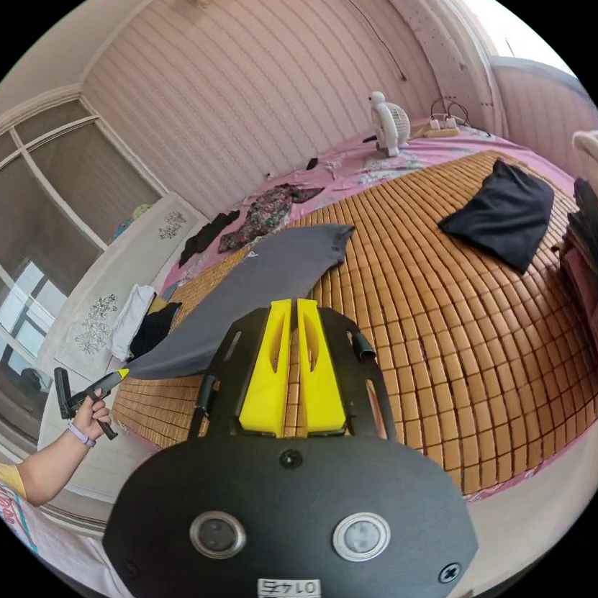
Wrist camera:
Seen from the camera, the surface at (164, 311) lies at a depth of 81.0 cm.
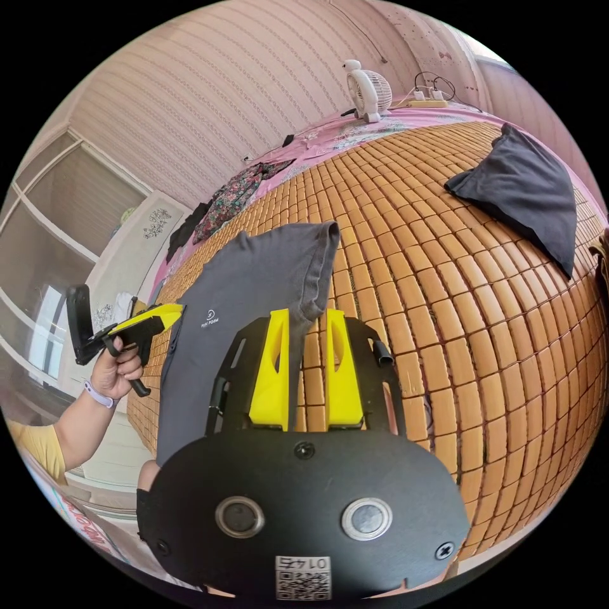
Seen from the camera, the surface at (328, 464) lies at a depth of 4.0 cm.
